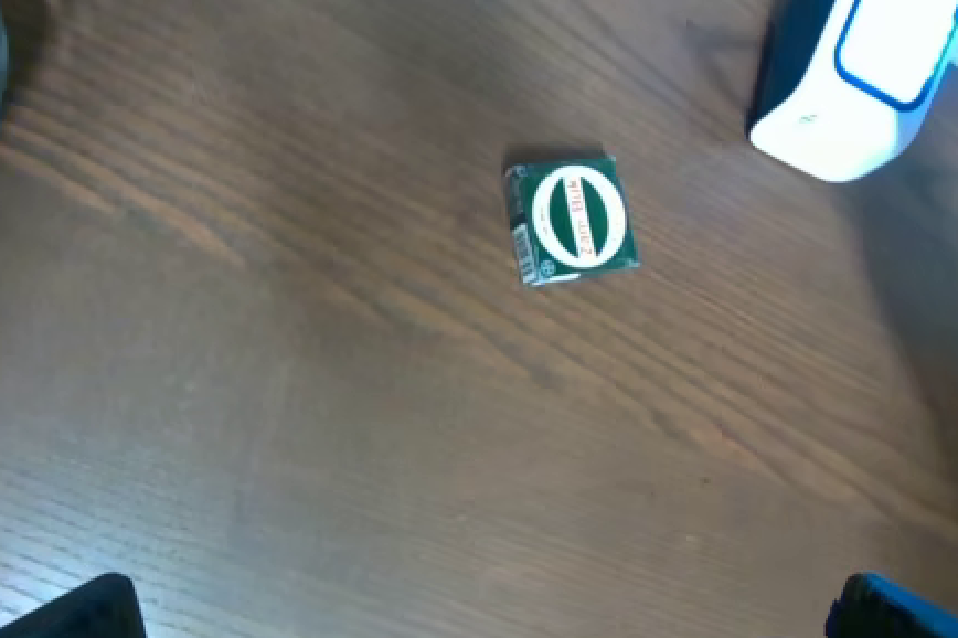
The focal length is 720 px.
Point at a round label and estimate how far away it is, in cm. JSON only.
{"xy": [579, 208], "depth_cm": 39.4}
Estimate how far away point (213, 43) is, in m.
0.362
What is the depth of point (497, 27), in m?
0.416
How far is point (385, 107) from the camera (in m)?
0.389
